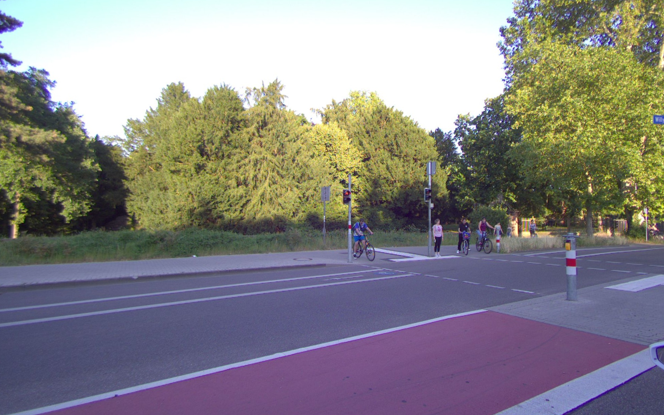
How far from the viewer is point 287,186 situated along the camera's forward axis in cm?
3536

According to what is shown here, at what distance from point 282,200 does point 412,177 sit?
1479 centimetres

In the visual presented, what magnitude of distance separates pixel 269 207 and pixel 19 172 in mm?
21857

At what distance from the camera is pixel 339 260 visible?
1352 centimetres

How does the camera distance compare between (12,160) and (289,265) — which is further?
(12,160)

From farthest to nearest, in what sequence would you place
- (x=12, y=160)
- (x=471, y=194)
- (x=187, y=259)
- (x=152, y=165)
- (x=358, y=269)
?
(x=471, y=194)
(x=152, y=165)
(x=12, y=160)
(x=187, y=259)
(x=358, y=269)

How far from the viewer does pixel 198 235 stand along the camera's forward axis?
16.1 meters

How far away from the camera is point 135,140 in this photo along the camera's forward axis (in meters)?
42.5

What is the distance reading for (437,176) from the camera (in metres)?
38.9

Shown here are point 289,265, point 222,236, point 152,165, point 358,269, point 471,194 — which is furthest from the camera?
point 471,194

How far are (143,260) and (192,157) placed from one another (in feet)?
70.7

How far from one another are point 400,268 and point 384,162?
94.0 ft

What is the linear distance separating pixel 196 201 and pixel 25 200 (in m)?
27.0

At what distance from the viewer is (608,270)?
33.7ft

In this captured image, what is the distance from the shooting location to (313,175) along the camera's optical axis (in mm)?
33706

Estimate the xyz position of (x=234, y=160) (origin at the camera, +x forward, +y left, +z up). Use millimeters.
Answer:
(34839, 9852, 4540)

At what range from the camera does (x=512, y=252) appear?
16.7m

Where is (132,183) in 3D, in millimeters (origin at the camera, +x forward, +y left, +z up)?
(37534, 21781, 2563)

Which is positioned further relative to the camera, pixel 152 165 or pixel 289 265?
pixel 152 165

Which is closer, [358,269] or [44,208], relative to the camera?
[358,269]

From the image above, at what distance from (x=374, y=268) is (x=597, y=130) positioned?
21.2m

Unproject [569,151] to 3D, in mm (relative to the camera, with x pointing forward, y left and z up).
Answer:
(27241, -18920, 4296)

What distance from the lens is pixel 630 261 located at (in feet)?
41.0
